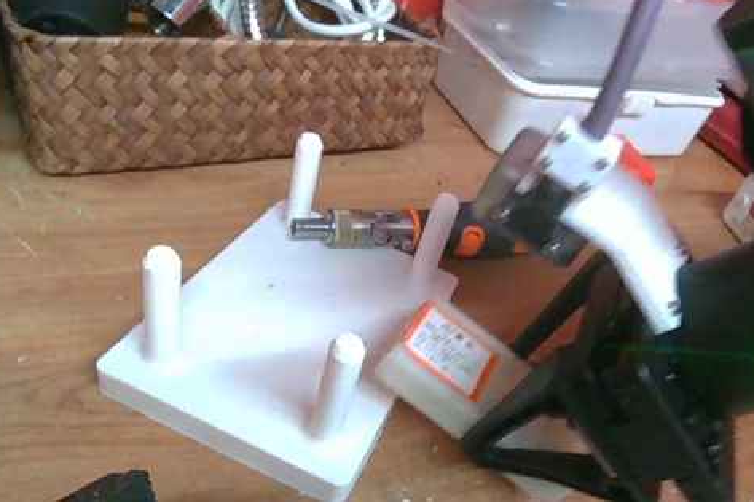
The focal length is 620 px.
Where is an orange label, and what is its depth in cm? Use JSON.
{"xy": [435, 338], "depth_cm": 27.3}
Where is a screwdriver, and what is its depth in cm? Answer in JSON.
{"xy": [345, 227], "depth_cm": 35.0}
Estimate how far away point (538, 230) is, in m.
0.20
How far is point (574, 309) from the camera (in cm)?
26.2
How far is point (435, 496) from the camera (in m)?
0.28
